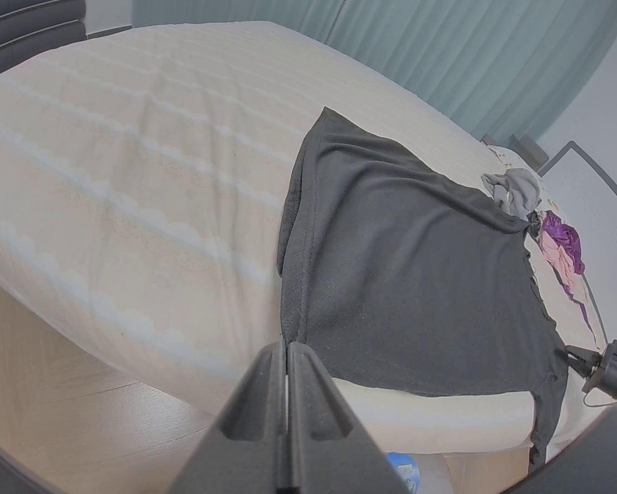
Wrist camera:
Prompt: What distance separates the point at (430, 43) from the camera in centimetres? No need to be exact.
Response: ~108 centimetres

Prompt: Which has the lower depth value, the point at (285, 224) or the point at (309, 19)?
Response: the point at (285, 224)

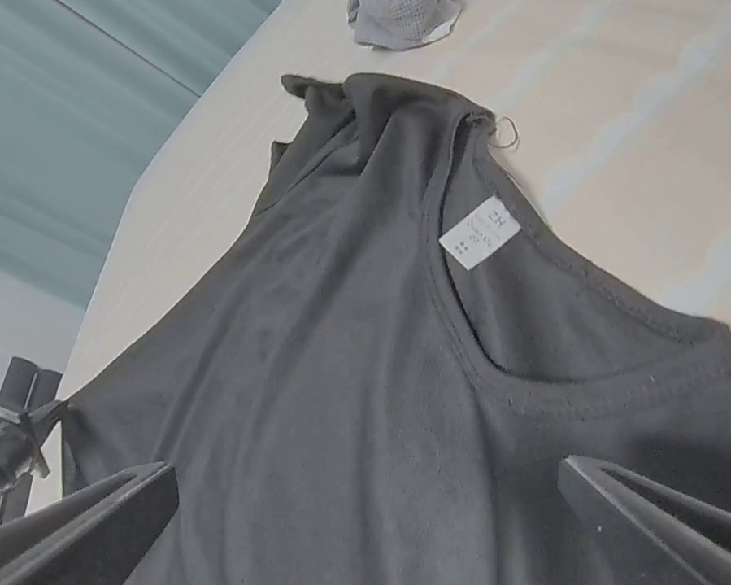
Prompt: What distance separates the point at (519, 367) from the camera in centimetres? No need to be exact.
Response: ~15 centimetres

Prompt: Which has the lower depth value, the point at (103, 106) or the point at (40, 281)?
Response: the point at (103, 106)

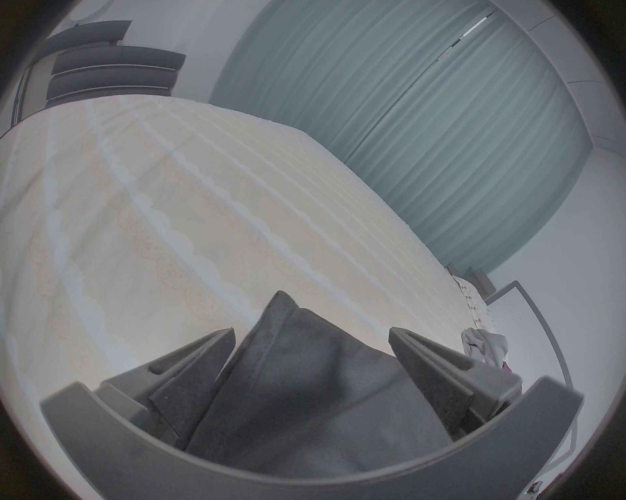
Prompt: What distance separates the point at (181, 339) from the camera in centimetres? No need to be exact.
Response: ~8 centimetres

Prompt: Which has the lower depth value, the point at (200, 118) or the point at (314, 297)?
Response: the point at (314, 297)

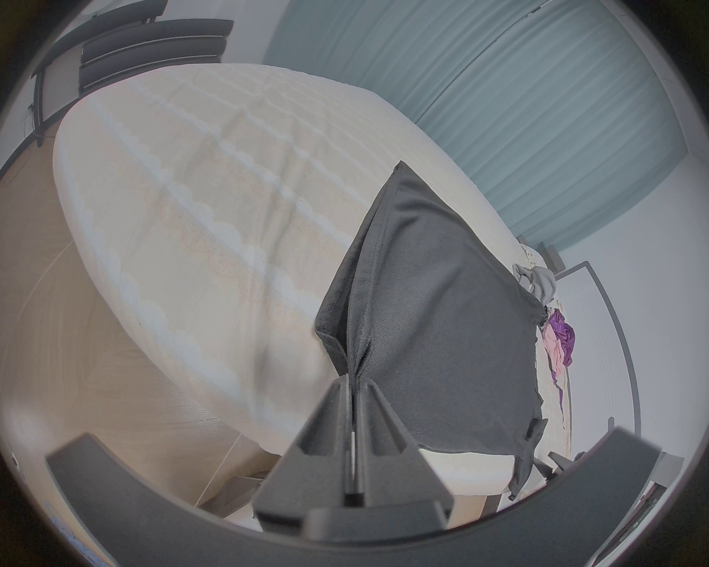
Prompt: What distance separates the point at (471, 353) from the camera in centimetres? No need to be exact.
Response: ~21 centimetres

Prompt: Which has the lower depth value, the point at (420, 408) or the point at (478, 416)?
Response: the point at (420, 408)

